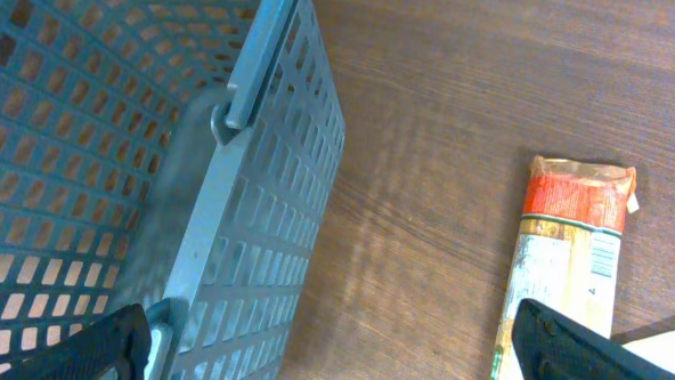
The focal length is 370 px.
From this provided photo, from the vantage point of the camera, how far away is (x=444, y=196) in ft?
1.354

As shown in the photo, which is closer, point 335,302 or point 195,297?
point 195,297

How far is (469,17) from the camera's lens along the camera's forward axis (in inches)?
18.39

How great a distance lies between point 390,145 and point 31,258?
15.39 inches

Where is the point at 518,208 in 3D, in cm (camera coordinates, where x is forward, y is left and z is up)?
(39.0, -19.0, -1.9)

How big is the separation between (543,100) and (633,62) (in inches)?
3.89

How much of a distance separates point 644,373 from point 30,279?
0.460 meters

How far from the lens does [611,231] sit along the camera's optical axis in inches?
13.10

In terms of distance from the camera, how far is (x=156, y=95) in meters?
0.445

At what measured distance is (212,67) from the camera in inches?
18.55

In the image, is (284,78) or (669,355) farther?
(669,355)

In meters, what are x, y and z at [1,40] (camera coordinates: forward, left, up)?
(0.283, 0.261, 0.116)

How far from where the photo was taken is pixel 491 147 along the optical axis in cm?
41.5

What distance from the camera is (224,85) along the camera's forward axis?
503 mm

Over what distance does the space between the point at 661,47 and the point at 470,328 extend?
14.26 inches

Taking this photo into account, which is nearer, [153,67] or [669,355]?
[669,355]

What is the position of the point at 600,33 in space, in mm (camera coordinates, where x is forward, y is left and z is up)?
(417, -297, 177)

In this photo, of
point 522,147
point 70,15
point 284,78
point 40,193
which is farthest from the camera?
point 522,147

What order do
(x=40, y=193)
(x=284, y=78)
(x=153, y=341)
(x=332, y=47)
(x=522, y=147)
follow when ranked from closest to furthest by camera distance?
(x=153, y=341)
(x=284, y=78)
(x=40, y=193)
(x=522, y=147)
(x=332, y=47)

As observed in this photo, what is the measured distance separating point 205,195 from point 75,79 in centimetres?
28.8

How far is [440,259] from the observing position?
396 mm

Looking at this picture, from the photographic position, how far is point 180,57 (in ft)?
1.446

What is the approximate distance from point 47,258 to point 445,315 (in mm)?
407
